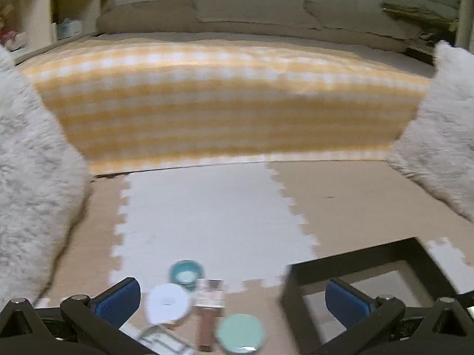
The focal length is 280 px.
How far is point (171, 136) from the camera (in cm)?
50.3
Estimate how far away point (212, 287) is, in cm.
31.6
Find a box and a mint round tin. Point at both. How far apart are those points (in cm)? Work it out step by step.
Box: at (365, 260), depth ≈ 32.1 cm
Mint round tin: at (240, 333), depth ≈ 27.9 cm
Gap across the image ≈ 17.2 cm
Depth gap = 32.1 − 27.9 = 4.2 cm
Straight-line distance = √(gap across the image² + depth gap²) = √(17.2² + 4.2²) = 17.7 cm
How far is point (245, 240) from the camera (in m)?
0.405
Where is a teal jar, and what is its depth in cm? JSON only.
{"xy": [186, 272], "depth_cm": 34.3}
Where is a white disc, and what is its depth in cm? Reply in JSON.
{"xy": [168, 303], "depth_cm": 30.0}
